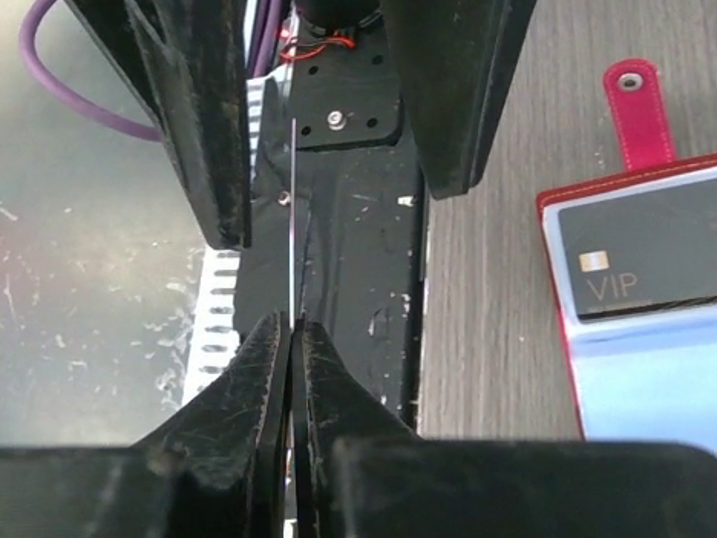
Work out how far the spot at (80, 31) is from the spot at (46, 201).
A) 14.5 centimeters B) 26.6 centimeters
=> A
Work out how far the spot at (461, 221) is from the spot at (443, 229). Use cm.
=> 1.0 centimeters
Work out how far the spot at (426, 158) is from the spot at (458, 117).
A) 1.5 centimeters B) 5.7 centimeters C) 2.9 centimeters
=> A
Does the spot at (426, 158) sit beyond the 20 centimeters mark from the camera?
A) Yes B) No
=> B
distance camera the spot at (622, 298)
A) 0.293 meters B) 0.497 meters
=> A
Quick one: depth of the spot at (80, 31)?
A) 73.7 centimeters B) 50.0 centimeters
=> B
